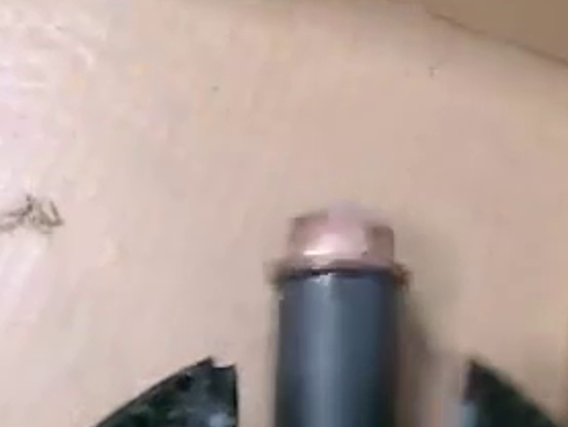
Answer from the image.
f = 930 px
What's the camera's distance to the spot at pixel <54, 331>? About 14.7 centimetres from the camera.
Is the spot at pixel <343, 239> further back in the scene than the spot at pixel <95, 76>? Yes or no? No
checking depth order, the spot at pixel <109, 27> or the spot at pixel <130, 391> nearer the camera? the spot at pixel <130, 391>
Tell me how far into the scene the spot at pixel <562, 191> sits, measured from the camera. Roughly 15.9 centimetres.
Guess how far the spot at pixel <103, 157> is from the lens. Around 15.8 centimetres.
